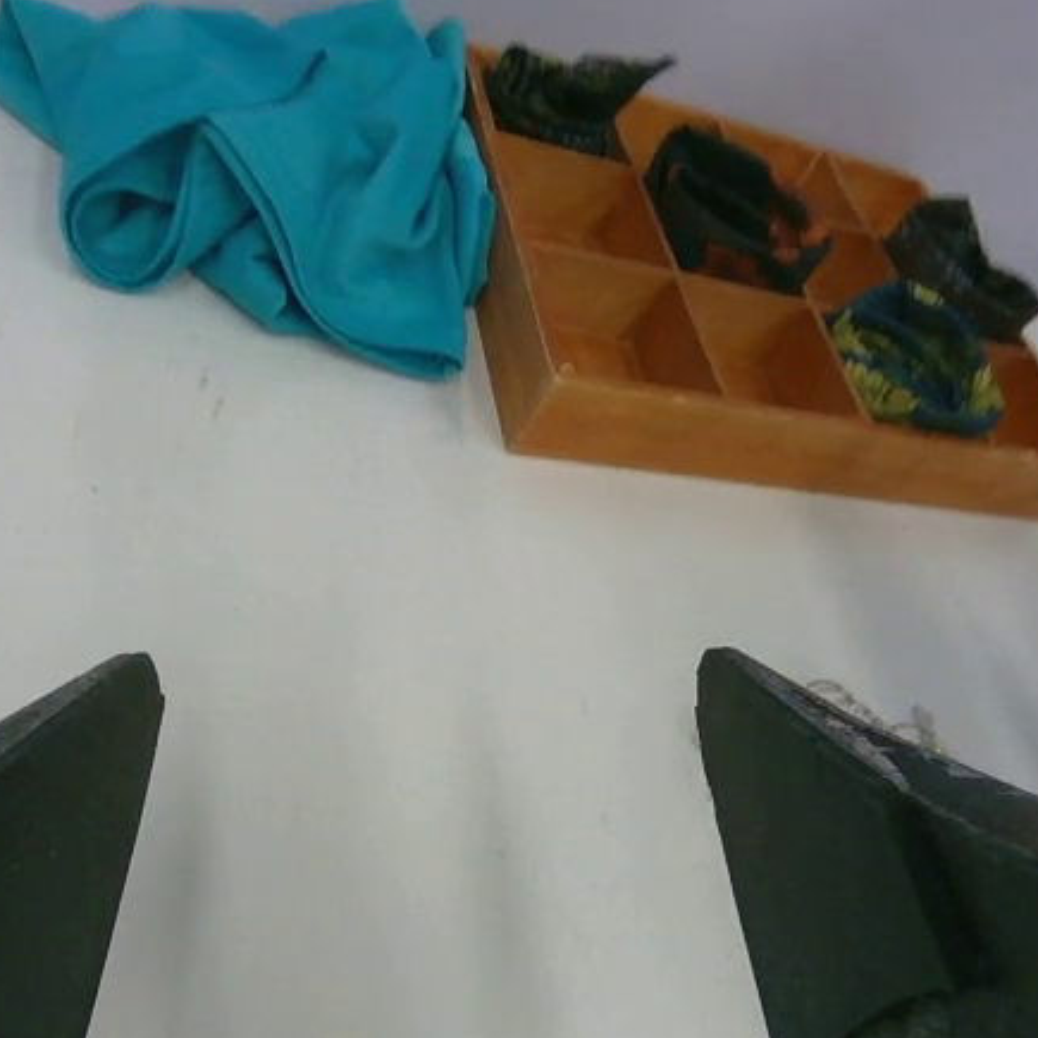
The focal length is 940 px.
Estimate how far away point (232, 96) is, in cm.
37.8
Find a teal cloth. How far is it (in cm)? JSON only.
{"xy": [294, 161], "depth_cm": 37.3}
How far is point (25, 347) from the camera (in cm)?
35.3
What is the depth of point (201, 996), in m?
0.251
